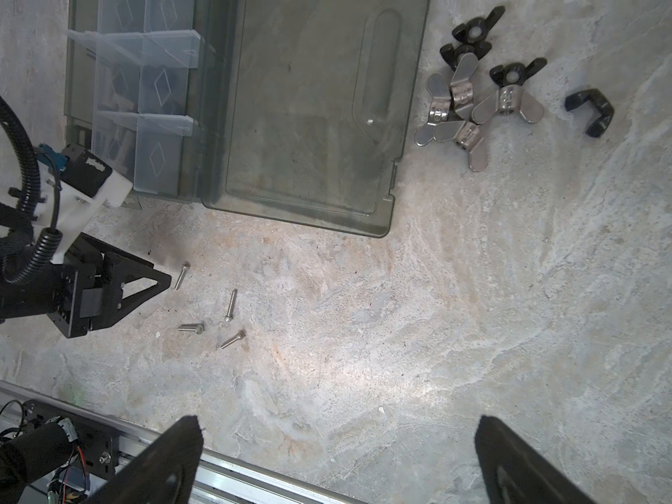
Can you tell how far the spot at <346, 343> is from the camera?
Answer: The spot at <346, 343> sits about 11.9 inches away.
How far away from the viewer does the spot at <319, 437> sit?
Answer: It's about 12.3 inches away.
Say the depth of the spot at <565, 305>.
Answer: 9.4 inches, roughly.
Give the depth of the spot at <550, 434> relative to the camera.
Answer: Looks like 9.6 inches.
